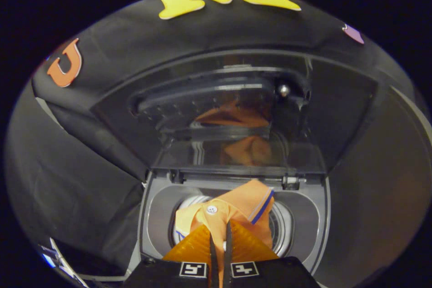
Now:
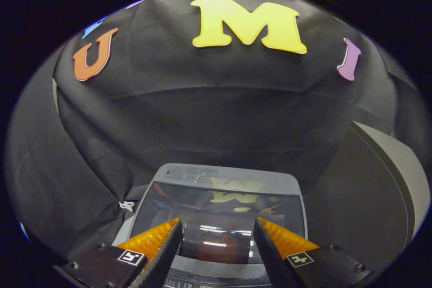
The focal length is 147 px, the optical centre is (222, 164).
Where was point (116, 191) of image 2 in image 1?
[136, 172]
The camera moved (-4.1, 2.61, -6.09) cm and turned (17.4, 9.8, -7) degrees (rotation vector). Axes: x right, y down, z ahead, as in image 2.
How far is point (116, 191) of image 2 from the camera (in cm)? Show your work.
Same point in image 1: (136, 172)
Lens distortion: too large to triangulate
Estimated depth ≈ 84.9 cm
